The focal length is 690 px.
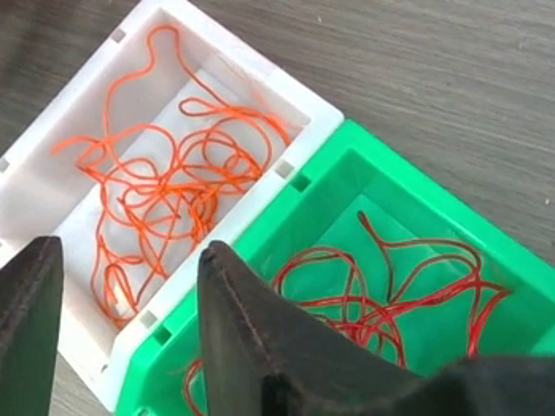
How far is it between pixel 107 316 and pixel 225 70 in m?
0.15

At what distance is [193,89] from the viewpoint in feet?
1.32

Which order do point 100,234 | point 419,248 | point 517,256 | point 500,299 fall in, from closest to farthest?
1. point 517,256
2. point 500,299
3. point 419,248
4. point 100,234

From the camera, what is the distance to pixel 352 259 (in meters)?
0.37

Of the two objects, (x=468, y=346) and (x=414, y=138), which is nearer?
(x=468, y=346)

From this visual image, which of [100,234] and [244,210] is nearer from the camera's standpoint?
[244,210]

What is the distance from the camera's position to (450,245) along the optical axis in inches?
12.79

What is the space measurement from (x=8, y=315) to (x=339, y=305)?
28.1 centimetres

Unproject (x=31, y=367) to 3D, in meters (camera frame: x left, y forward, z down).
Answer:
(0.038, 0.102, 0.025)

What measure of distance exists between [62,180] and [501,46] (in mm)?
244

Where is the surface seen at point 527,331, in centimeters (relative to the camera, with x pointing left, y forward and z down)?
(-10.5, 32.6, 5.3)

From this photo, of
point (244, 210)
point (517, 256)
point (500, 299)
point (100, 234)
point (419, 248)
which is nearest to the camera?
point (517, 256)

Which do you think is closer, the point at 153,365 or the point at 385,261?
the point at 153,365

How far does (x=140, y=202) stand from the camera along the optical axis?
394 mm

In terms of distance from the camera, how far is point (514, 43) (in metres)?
0.38

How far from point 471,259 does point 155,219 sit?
16.6 centimetres

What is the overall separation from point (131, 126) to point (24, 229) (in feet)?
0.28

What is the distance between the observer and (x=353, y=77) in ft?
1.29

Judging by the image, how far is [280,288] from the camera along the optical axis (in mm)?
368

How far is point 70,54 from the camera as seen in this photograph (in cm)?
42.9

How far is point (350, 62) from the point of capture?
15.58 inches

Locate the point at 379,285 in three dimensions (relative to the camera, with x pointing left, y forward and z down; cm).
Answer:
(-4.9, 36.5, 3.8)

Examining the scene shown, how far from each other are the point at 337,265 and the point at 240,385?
0.28m
